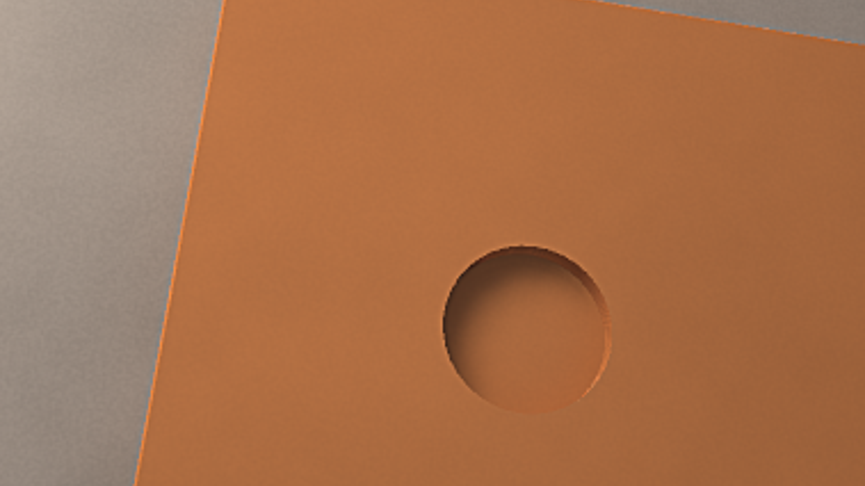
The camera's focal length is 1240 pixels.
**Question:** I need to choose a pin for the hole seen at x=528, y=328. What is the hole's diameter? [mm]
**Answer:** 29 mm.

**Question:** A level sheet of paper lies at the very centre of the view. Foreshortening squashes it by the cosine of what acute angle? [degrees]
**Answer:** 19°.

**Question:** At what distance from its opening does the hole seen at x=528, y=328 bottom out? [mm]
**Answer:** 5 mm.

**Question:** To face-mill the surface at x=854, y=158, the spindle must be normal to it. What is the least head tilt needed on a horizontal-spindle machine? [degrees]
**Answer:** 90°.

